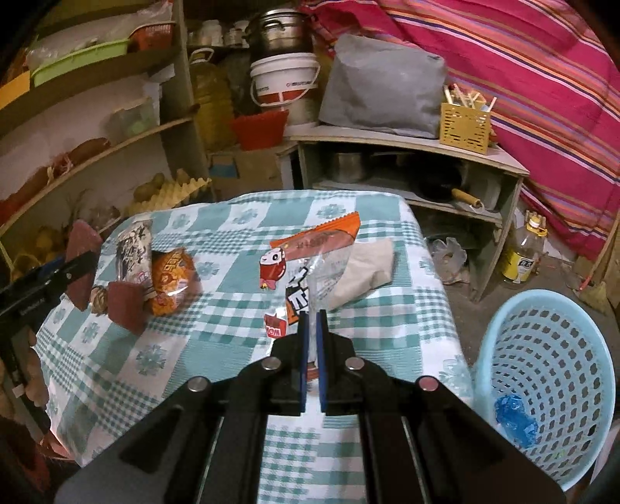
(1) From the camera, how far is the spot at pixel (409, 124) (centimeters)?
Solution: 63.6 cm or so.
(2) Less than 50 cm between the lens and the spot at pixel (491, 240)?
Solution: no
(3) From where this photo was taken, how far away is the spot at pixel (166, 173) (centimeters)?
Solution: Maybe 90.3 cm.
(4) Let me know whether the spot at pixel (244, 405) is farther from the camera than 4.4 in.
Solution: no
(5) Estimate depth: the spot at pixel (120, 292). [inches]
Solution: Somewhere near 9.5 in.
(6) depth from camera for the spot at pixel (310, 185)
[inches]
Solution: Approximately 34.1 in.
